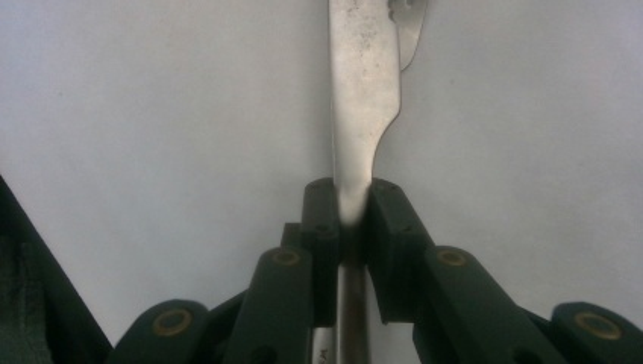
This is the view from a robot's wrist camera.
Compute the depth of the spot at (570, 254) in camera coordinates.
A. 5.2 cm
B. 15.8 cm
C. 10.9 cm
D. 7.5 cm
C. 10.9 cm

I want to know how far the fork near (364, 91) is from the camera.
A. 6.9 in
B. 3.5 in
B. 3.5 in

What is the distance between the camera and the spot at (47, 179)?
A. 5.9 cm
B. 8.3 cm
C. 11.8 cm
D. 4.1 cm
C. 11.8 cm

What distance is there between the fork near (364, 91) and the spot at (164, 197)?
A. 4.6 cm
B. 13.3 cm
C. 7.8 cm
C. 7.8 cm

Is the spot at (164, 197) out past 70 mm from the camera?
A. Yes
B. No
A. Yes

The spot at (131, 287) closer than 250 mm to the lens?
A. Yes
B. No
A. Yes

